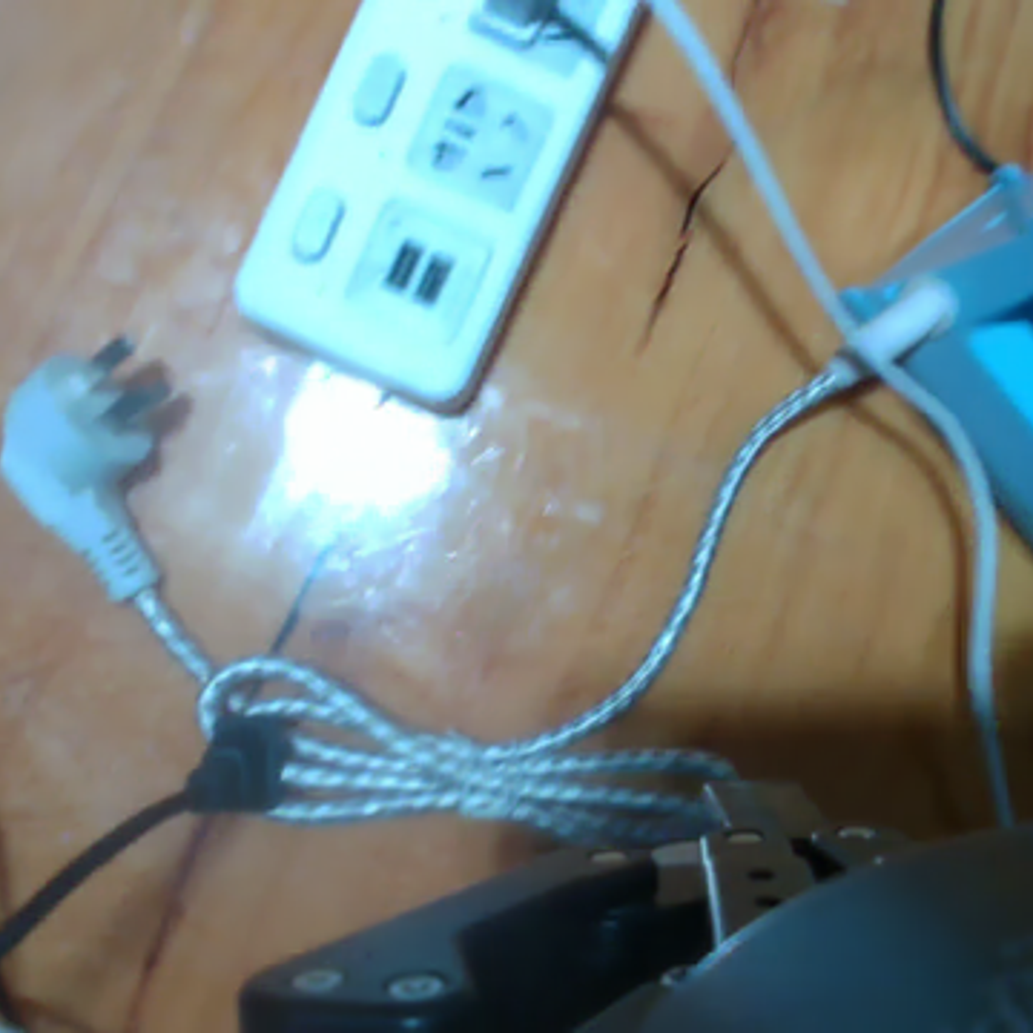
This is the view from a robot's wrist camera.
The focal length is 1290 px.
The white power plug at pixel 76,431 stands 1.4 inches high.
